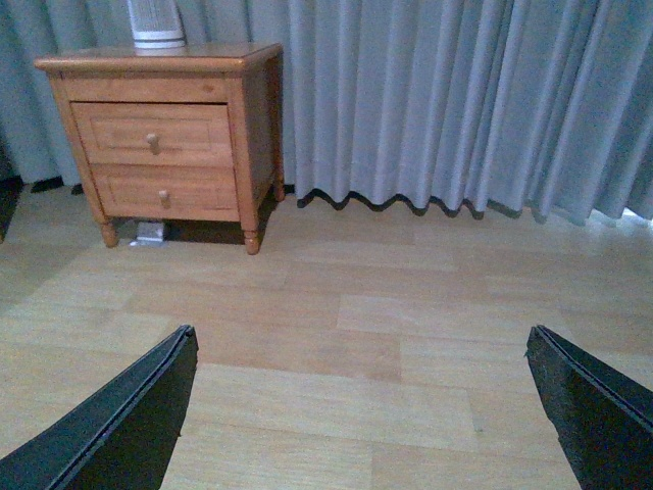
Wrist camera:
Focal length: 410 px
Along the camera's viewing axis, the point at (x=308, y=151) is 119 cm out.
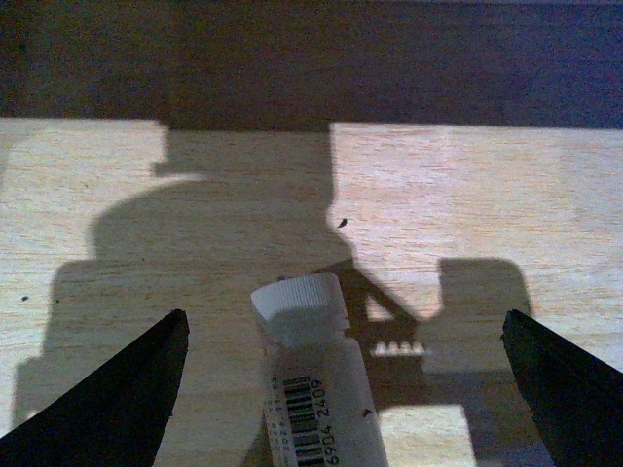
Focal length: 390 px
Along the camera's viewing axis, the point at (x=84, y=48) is 15 cm out.
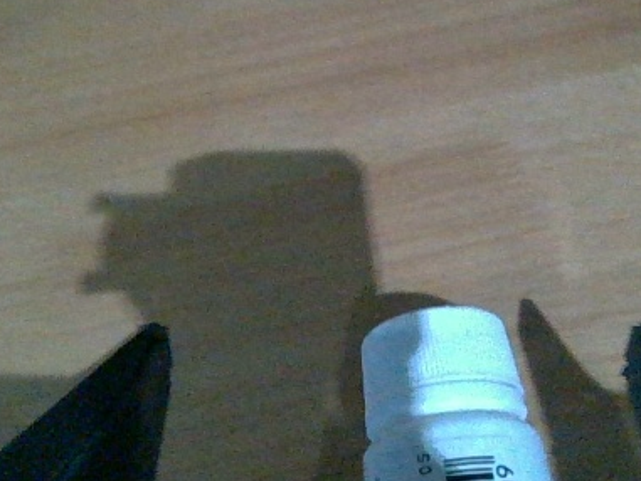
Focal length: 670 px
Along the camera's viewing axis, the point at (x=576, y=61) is 18 cm out.
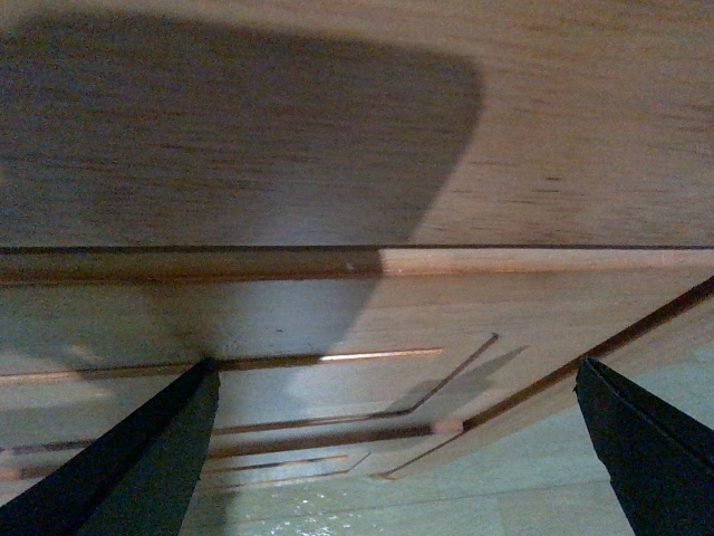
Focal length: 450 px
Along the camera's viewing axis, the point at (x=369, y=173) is 6 cm out.
